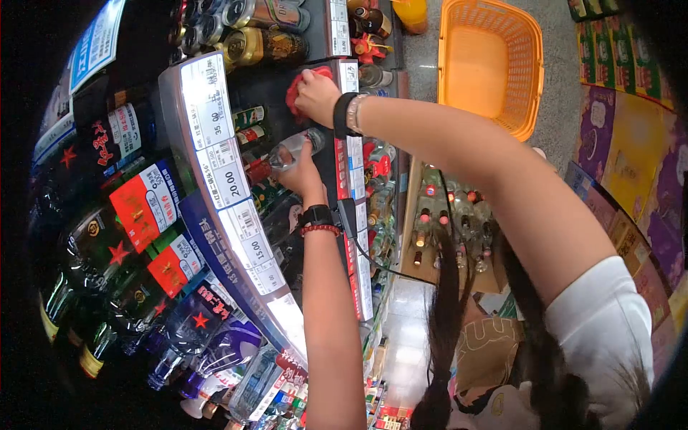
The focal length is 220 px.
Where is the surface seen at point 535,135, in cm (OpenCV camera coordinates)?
(71.6, -36.1, 65.7)

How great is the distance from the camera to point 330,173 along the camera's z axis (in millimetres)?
464

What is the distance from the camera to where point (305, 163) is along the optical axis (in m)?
0.361

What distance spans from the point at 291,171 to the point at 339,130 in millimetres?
131

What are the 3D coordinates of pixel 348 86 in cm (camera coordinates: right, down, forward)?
(-3.0, -26.9, 37.5)

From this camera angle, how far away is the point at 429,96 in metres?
0.725

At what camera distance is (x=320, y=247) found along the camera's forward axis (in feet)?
1.016

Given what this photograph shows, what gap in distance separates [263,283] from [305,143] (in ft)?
0.827

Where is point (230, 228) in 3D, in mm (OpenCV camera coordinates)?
(-134, 7, 191)

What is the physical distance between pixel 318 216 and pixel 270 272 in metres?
0.127

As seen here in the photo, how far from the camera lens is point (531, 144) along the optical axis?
677 millimetres

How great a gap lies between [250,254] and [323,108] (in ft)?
0.716

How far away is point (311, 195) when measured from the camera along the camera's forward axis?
34.8 cm

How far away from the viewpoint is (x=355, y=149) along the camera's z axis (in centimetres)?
45.8

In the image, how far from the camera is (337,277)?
0.298 metres

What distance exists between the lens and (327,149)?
1.489 ft
